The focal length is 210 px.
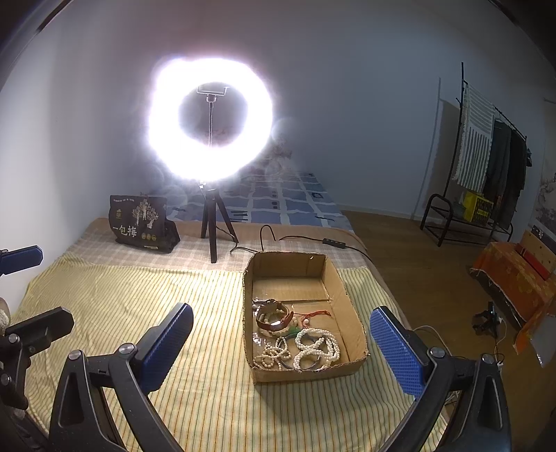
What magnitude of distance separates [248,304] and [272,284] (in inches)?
4.00

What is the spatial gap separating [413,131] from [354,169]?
736mm

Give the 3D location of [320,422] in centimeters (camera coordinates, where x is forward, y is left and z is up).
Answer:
(21.0, -5.6, -24.7)

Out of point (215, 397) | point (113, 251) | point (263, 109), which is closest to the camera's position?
point (215, 397)

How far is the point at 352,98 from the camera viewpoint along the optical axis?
1.414 metres

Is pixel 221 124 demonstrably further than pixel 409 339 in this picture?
Yes

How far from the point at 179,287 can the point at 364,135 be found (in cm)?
180.8

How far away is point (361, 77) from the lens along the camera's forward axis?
1304 mm

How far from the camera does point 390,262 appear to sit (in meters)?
1.228

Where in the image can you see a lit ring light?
[209,122]

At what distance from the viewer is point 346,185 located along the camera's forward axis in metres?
1.816

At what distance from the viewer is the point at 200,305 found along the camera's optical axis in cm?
38.8

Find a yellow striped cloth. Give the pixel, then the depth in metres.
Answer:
(139, 306), 0.353 metres

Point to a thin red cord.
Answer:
[315, 314]

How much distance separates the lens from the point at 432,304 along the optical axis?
0.889 m

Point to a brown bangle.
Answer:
(275, 318)

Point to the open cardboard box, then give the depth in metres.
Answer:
(342, 296), 0.373 metres

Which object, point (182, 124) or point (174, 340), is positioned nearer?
point (174, 340)

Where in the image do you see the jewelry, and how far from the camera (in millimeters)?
(295, 334), 338 millimeters

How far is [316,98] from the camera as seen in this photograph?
56.53 inches

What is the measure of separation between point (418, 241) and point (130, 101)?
85.12 inches

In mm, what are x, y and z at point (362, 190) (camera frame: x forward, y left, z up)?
(1837, -767, 481)

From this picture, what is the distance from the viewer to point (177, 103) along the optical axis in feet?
1.199
